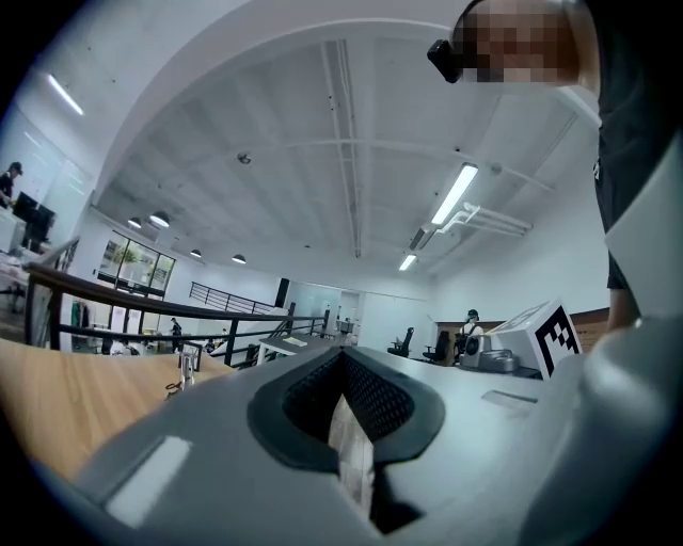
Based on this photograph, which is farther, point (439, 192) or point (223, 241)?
point (223, 241)

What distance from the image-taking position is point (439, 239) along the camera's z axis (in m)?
2.677

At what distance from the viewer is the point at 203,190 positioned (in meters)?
3.399

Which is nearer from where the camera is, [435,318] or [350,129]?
[350,129]

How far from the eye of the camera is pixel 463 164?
130.5cm

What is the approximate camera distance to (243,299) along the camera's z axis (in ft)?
19.585

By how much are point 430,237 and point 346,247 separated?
3.362m

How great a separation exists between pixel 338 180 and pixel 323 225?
181.1 cm

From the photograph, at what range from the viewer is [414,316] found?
514.5cm

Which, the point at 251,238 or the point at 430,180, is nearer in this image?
the point at 430,180

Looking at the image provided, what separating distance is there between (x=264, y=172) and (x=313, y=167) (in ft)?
3.567

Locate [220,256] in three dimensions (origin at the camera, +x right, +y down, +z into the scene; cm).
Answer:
(-538.1, -59.3, 624.6)

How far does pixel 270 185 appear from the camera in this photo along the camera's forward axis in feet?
10.465

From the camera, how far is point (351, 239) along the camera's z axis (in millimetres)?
5066

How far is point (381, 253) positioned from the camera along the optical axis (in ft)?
17.421

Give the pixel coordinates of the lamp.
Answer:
[184, 373]

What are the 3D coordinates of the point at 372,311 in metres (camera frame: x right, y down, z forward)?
(1.120, 1.460, 5.384)

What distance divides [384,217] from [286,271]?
13.525ft
